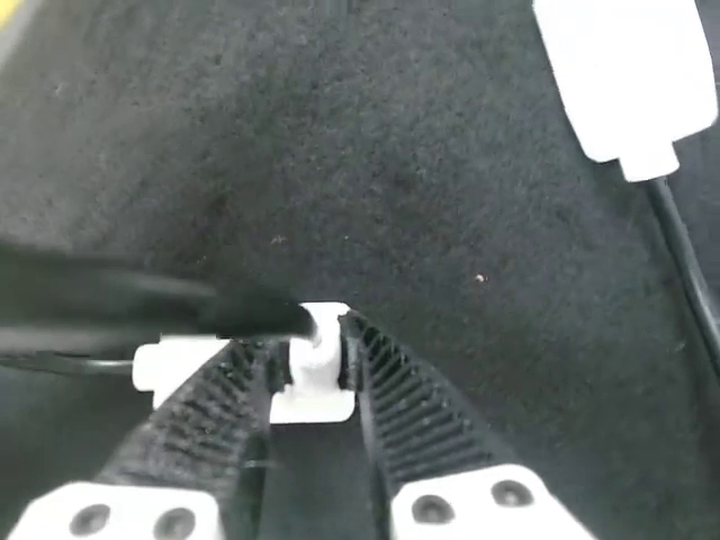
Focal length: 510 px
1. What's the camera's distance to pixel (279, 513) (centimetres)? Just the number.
14.6
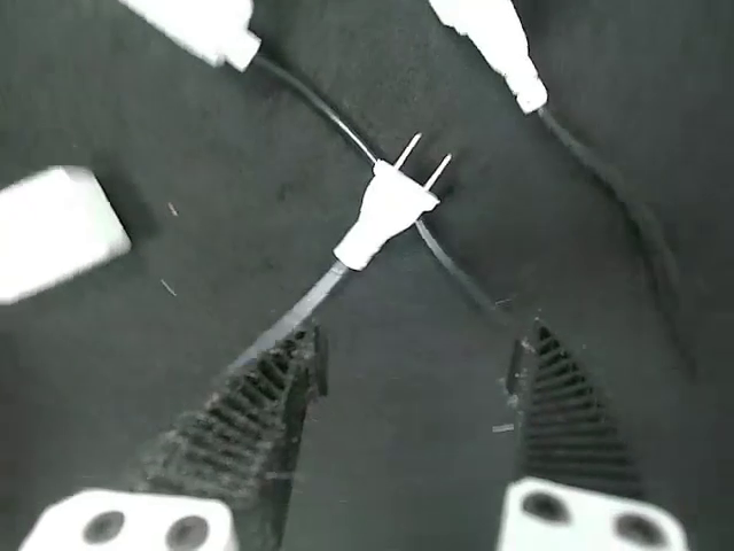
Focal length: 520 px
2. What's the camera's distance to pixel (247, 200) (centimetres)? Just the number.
19.2
